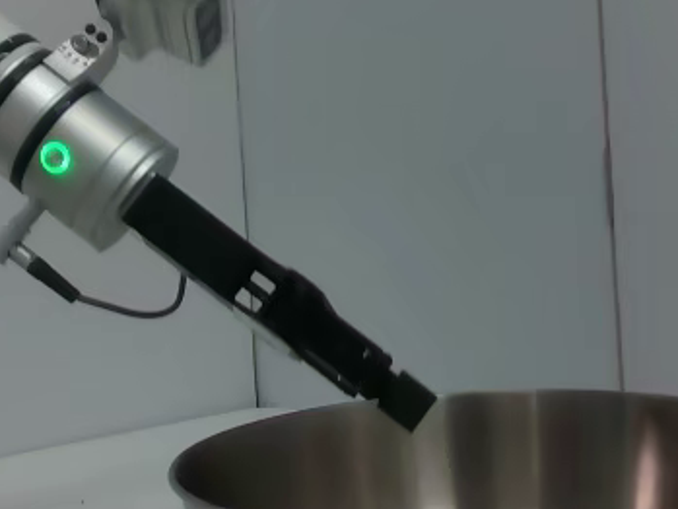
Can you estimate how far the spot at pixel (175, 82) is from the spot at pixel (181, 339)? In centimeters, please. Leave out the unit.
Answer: 22
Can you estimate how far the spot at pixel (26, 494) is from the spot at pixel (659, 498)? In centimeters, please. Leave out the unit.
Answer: 45
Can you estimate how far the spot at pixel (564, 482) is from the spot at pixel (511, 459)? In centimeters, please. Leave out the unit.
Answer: 2
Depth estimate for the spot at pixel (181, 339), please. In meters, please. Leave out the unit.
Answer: 0.99
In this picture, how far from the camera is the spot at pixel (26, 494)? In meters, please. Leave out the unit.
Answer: 0.77
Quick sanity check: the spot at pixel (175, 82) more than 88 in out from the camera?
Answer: no
